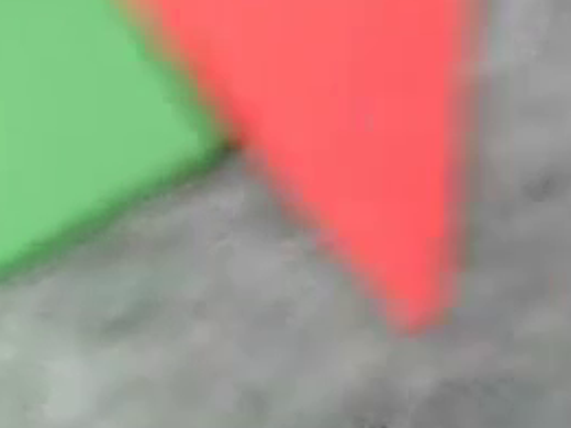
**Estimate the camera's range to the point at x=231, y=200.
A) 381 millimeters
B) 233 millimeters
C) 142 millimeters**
C)

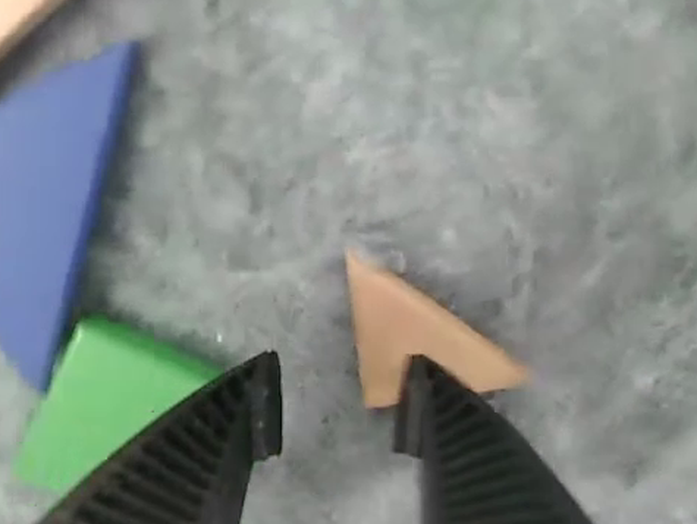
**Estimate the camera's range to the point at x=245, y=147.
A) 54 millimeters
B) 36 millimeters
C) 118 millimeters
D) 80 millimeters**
C)

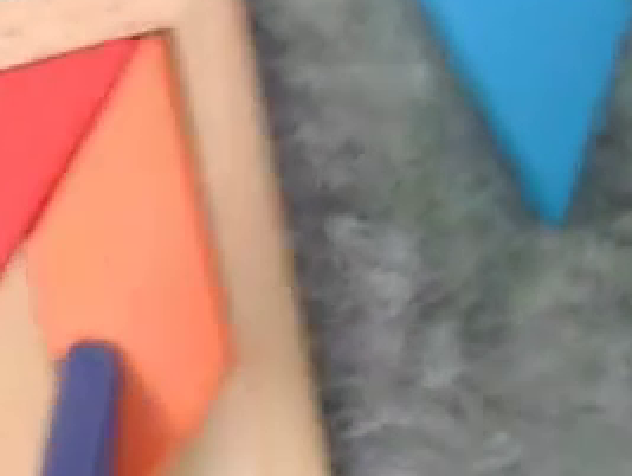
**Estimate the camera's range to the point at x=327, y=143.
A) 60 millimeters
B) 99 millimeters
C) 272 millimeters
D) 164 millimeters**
D)

